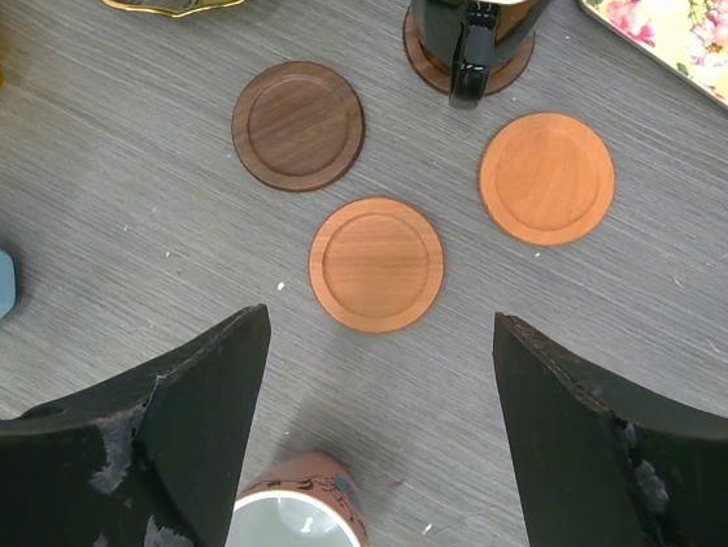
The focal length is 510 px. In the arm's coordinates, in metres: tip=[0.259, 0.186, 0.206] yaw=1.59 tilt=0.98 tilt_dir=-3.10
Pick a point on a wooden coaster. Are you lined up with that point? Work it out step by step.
Wooden coaster: at (297, 117)
Where the gripper would land if lowered straight down: (392, 321)
Error right in the image: about -0.063 m
Error up in the image: about 0.136 m
Image right, in the arm's axes = (cos(yaw), sin(yaw)) = (cos(1.59), sin(1.59)) = (-0.019, 1.000)
Image up, in the arm's axes = (-sin(yaw), cos(yaw)) = (-1.000, -0.019)
Move = error right * image right + error up * image up = -0.063 * (-0.019, 1.000) + 0.136 * (-1.000, -0.019) = (-0.135, -0.066) m
Goal = tip + move = (0.259, 0.186) + (-0.135, -0.066) = (0.124, 0.120) m
Length of the move = sqrt((-0.135)^2 + (-0.066)^2) = 0.150 m
Lined up (within 0.02 m)? 0.150 >= 0.02, so no
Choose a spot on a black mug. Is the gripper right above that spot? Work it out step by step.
Black mug: at (476, 35)
Where the gripper would land if lowered straight down: (392, 321)
Error right in the image: about 0.043 m
Error up in the image: about 0.135 m
Image right, in the arm's axes = (cos(yaw), sin(yaw)) = (cos(1.59), sin(1.59)) = (-0.019, 1.000)
Image up, in the arm's axes = (-sin(yaw), cos(yaw)) = (-1.000, -0.019)
Move = error right * image right + error up * image up = 0.043 * (-0.019, 1.000) + 0.135 * (-1.000, -0.019) = (-0.136, 0.040) m
Goal = tip + move = (0.259, 0.186) + (-0.136, 0.040) = (0.123, 0.226) m
Length of the move = sqrt((-0.136)^2 + 0.040^2) = 0.142 m
Lined up (within 0.02 m)? 0.142 >= 0.02, so no
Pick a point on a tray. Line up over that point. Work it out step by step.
Tray: at (680, 4)
Where the gripper would land if lowered straight down: (392, 321)
Error right in the image: about 0.197 m
Error up in the image: about 0.216 m
Image right, in the arm's axes = (cos(yaw), sin(yaw)) = (cos(1.59), sin(1.59)) = (-0.019, 1.000)
Image up, in the arm's axes = (-sin(yaw), cos(yaw)) = (-1.000, -0.019)
Move = error right * image right + error up * image up = 0.197 * (-0.019, 1.000) + 0.216 * (-1.000, -0.019) = (-0.220, 0.193) m
Goal = tip + move = (0.259, 0.186) + (-0.220, 0.193) = (0.039, 0.379) m
Length of the move = sqrt((-0.220)^2 + 0.193^2) = 0.293 m
Lined up already (within 0.02 m)? 0.293 >= 0.02, so no
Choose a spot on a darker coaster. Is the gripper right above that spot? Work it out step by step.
Darker coaster: at (430, 68)
Where the gripper would land if lowered straight down: (392, 321)
Error right in the image: about 0.025 m
Error up in the image: about 0.170 m
Image right, in the arm's axes = (cos(yaw), sin(yaw)) = (cos(1.59), sin(1.59)) = (-0.019, 1.000)
Image up, in the arm's axes = (-sin(yaw), cos(yaw)) = (-1.000, -0.019)
Move = error right * image right + error up * image up = 0.025 * (-0.019, 1.000) + 0.170 * (-1.000, -0.019) = (-0.170, 0.022) m
Goal = tip + move = (0.259, 0.186) + (-0.170, 0.022) = (0.089, 0.208) m
Length of the move = sqrt((-0.170)^2 + 0.022^2) = 0.171 m
Lined up (within 0.02 m)? 0.171 >= 0.02, so no
